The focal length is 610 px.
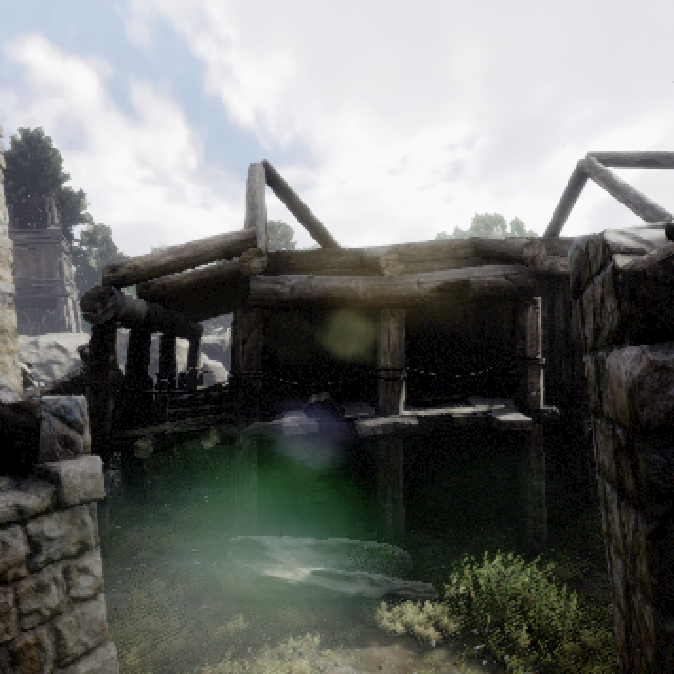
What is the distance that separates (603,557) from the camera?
32.7 ft

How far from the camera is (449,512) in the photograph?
1166cm

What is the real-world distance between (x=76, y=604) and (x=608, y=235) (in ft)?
12.7

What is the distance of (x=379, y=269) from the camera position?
386 inches

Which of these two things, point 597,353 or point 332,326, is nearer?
point 597,353

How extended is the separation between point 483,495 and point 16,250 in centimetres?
3436

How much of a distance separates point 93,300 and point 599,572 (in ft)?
29.0

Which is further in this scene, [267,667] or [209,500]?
[209,500]

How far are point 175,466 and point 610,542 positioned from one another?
12.6 metres

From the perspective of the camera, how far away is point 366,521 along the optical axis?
11.3m

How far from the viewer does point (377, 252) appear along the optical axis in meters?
10.2

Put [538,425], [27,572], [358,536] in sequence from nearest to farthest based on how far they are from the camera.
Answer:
[27,572], [538,425], [358,536]

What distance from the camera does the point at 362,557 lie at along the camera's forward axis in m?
8.57

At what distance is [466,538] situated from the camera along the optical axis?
10595 mm

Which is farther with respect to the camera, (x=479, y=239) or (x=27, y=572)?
(x=479, y=239)

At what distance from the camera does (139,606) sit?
762cm

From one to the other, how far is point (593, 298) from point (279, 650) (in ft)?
19.2

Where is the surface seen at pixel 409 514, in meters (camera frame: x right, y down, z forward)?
(1.42, 3.47, 11.57)

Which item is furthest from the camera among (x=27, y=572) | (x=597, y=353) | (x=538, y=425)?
(x=538, y=425)

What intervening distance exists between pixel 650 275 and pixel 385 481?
7.63 meters

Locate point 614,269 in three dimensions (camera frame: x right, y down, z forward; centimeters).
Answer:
(106, -25, 235)

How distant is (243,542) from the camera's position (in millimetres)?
8243

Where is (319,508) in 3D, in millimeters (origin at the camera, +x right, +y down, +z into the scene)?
(-349, 3328, 11452)
